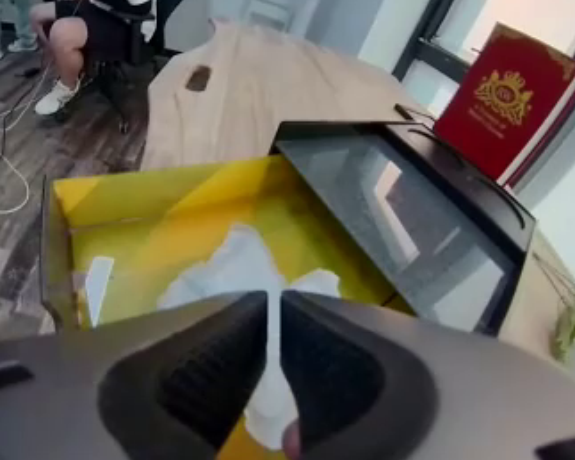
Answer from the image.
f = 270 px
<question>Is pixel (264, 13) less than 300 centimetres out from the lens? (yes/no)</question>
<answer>Yes</answer>
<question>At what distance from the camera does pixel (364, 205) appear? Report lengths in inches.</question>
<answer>About 8.0 inches</answer>
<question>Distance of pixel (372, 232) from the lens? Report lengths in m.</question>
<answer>About 0.189 metres</answer>
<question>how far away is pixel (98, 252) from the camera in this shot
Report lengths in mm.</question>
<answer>About 159 millimetres</answer>
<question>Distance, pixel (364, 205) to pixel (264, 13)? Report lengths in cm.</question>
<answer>About 235.0 centimetres</answer>
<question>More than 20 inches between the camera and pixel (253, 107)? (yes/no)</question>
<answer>No</answer>
